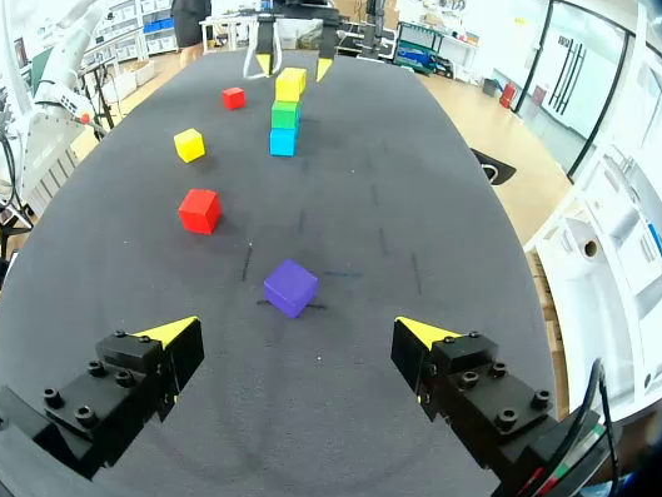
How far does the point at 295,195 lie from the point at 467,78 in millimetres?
4692

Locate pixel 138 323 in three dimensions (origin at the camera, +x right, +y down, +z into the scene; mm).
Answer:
(-163, 69, 177)

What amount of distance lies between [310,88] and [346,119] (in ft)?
0.481

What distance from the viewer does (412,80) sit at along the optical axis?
1.972 ft

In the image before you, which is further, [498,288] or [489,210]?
[489,210]

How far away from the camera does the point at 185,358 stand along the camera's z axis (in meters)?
0.083

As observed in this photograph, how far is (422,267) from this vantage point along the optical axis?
0.250 metres

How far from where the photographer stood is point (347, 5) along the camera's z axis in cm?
213.9

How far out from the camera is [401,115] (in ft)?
1.436

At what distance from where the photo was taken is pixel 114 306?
17.9 centimetres

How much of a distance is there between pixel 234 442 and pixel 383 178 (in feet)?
1.039

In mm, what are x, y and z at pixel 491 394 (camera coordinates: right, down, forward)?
(43, 39, 52)

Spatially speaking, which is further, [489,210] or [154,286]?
[489,210]

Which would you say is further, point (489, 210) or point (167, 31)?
point (167, 31)

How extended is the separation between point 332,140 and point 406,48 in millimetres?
3778

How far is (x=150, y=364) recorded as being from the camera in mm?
59

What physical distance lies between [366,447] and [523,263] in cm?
27.3

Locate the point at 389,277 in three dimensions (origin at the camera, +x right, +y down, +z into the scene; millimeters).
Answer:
(54, 27, 240)

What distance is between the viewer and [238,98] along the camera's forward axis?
38.3 centimetres

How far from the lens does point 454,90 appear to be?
9.515ft

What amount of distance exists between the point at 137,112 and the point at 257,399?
55.9cm

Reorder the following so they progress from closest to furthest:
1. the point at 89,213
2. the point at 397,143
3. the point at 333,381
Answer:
the point at 333,381, the point at 89,213, the point at 397,143

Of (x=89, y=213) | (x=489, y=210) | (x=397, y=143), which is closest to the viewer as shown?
(x=89, y=213)
